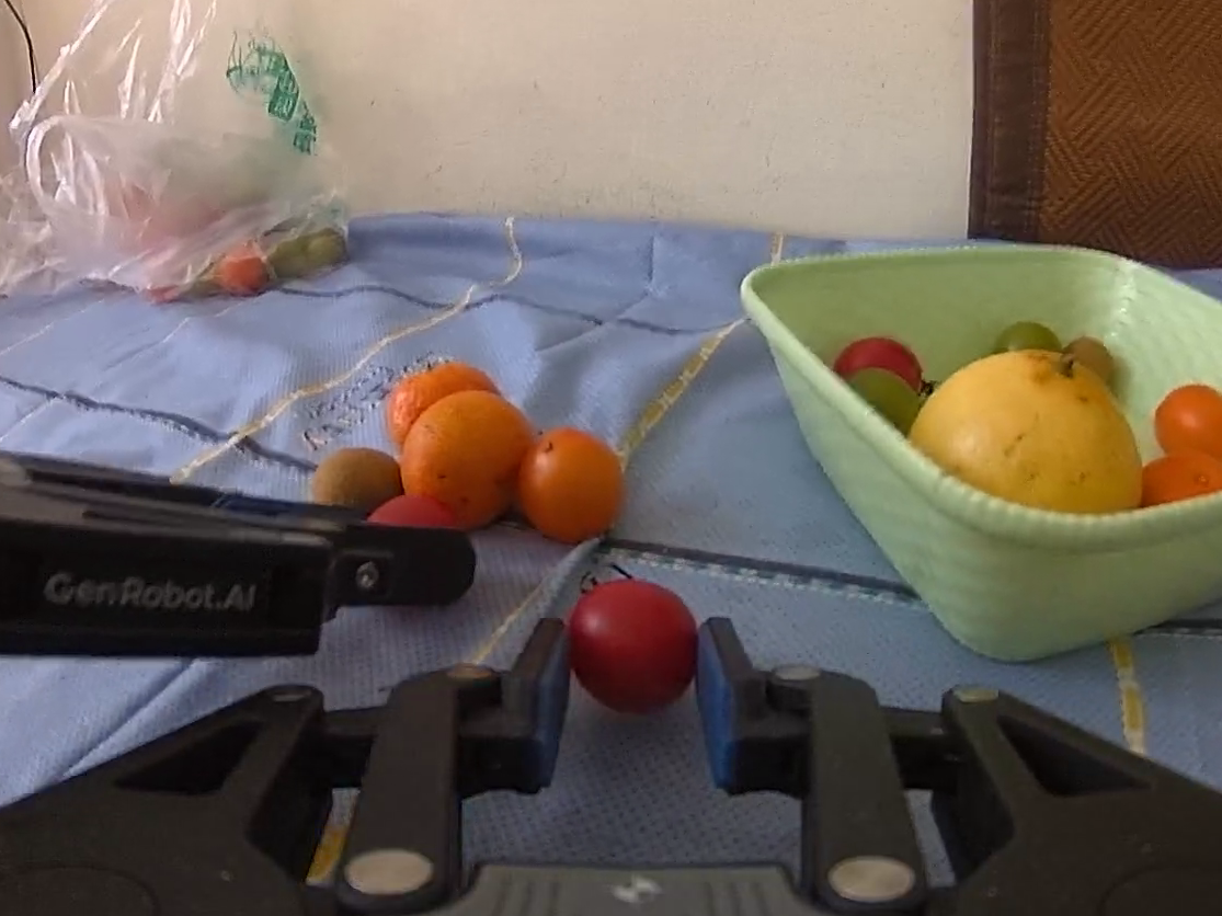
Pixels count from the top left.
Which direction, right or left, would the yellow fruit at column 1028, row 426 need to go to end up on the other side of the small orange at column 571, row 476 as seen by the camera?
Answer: Left
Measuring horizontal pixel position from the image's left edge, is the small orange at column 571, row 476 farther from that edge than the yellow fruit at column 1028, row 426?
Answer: No
